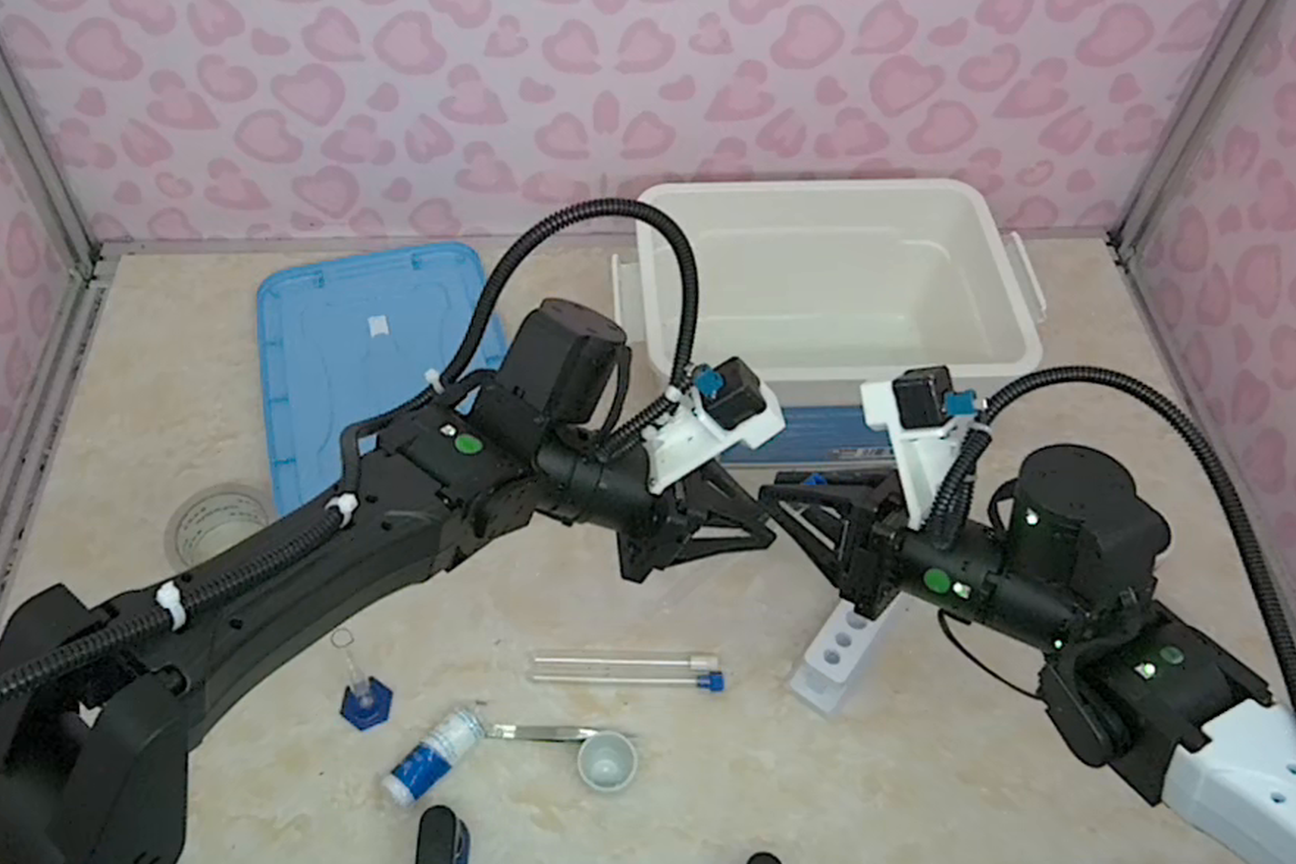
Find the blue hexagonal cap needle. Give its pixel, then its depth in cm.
(363, 703), 89.2 cm
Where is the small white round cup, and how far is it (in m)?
(607, 761), 0.856 m
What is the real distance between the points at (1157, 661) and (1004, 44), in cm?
69.6
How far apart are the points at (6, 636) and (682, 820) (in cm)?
55.7
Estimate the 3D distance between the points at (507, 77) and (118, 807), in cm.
81.2
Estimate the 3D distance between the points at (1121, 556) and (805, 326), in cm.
61.1
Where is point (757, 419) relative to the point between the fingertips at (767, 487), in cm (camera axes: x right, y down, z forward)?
-2.0, -5.1, -7.2
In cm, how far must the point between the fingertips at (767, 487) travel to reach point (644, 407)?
13.6
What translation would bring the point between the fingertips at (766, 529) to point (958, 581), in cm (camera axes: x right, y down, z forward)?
9.3, 1.3, -9.9
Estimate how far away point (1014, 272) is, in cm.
97.0
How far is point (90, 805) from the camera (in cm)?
43.4
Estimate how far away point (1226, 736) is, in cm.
53.2
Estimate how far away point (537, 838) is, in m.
0.83
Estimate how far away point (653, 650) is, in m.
0.93
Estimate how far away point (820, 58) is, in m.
1.09
